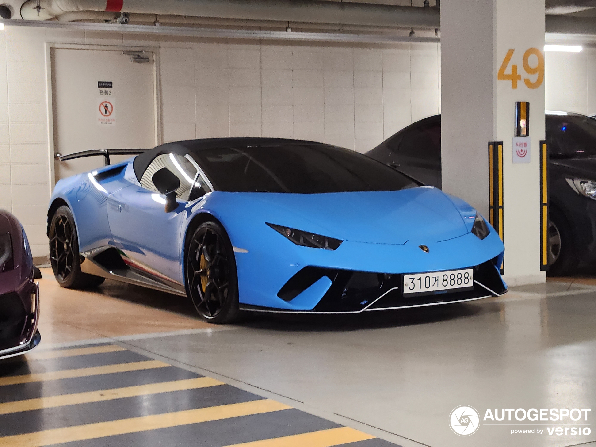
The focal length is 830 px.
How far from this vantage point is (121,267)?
5.66 m

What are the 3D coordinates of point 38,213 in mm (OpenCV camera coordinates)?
(-2876, -109, 9172)

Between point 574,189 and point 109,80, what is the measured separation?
17.9ft

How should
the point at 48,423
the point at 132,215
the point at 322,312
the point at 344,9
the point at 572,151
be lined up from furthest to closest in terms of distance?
the point at 344,9
the point at 572,151
the point at 132,215
the point at 322,312
the point at 48,423

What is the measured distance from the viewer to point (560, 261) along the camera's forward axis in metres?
6.66

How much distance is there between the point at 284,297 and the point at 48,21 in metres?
5.66

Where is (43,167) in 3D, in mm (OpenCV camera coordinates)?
(-2831, -618, 9195)

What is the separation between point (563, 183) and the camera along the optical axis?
660cm

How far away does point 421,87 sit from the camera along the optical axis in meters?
11.2

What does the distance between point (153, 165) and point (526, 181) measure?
279 centimetres

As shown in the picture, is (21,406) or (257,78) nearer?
(21,406)

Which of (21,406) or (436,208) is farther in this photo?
(436,208)

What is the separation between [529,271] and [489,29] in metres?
1.83

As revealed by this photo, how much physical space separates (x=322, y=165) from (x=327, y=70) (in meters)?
5.54

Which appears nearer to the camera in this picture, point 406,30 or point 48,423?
point 48,423

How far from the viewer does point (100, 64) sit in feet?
31.0

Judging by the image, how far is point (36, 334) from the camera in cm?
353

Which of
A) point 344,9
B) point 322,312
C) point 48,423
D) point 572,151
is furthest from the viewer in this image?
point 344,9

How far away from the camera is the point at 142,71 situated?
968 centimetres

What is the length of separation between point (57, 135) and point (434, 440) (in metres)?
7.56

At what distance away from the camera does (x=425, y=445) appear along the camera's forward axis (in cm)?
256

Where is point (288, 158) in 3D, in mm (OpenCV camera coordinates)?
(-60, -422, 5336)

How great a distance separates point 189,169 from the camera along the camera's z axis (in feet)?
16.9
